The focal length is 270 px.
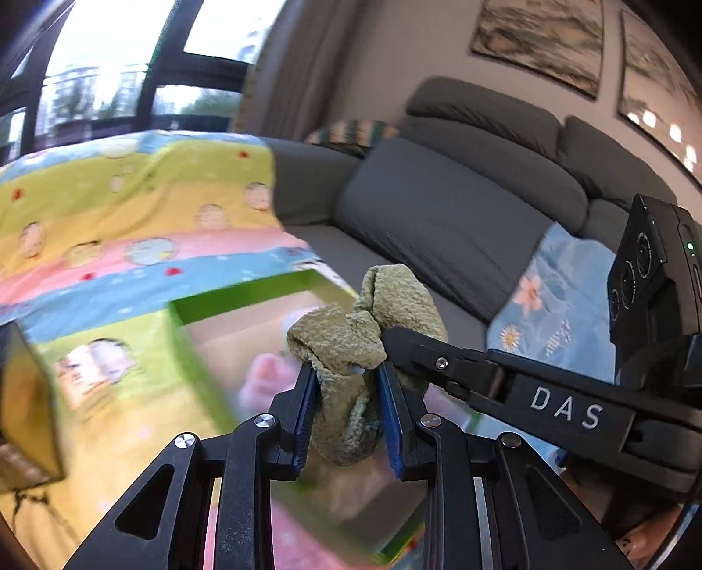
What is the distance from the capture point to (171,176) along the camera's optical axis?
427 mm

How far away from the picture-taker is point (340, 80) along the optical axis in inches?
40.31

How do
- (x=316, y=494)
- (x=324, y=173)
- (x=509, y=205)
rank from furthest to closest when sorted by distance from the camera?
(x=324, y=173)
(x=509, y=205)
(x=316, y=494)

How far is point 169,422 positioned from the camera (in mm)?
185

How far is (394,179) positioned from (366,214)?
0.431ft

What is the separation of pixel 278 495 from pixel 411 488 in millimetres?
121

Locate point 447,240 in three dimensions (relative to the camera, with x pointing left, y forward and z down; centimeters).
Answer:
(-23.5, 60.2, -14.1)

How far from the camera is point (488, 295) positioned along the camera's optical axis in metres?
0.548

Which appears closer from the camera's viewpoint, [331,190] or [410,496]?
[410,496]

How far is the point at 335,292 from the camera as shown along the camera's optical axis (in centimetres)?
33.3

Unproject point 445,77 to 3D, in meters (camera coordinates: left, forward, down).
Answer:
(-0.367, 0.718, -0.844)

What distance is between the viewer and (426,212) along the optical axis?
637 mm

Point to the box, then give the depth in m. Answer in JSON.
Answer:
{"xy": [246, 303], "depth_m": 0.289}

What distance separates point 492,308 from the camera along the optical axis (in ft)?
1.788

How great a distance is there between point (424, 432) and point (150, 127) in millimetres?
1334

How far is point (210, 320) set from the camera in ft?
0.855

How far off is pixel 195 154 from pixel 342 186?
0.478 meters

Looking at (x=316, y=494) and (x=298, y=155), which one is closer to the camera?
(x=316, y=494)
